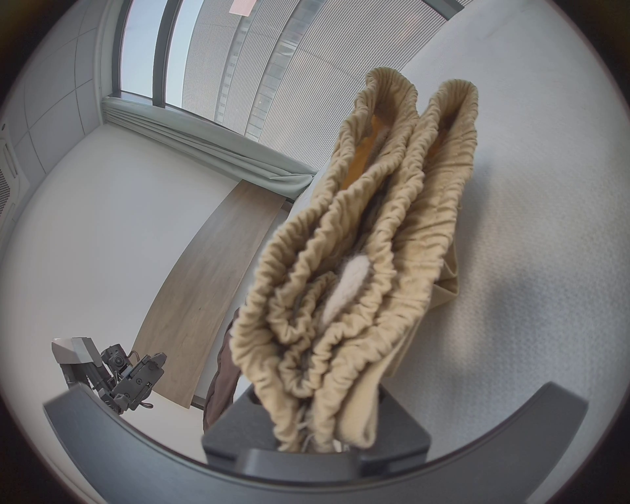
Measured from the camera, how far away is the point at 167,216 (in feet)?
2.93

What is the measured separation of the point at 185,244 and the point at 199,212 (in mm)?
257

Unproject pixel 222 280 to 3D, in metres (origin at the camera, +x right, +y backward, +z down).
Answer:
(-0.511, -0.882, 0.153)

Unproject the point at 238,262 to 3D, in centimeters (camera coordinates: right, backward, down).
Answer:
(-45.2, -96.3, 5.5)

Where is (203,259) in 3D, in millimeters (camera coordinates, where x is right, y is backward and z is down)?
(-640, -879, 37)

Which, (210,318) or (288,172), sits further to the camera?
(288,172)

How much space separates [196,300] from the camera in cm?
78.0

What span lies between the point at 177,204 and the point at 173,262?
0.43 metres

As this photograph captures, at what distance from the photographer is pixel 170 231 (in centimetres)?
87.3

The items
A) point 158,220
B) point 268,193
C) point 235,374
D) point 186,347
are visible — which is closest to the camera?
point 235,374

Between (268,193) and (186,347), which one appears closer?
(186,347)

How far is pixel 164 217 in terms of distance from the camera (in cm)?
88.2

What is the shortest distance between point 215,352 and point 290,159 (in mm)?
1219

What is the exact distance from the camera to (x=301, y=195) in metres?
1.07

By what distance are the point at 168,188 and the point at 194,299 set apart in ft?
2.78

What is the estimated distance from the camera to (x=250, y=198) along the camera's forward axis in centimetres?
117.7

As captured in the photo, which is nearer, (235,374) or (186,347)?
(235,374)

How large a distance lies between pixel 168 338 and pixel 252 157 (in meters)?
1.19

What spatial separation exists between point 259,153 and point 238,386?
121.7 centimetres

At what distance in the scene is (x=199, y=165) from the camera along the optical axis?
1.15 m

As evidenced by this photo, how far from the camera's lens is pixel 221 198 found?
3.698ft

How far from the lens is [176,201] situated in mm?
957

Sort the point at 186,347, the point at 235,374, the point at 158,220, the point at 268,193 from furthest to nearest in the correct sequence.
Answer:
1. the point at 268,193
2. the point at 158,220
3. the point at 186,347
4. the point at 235,374
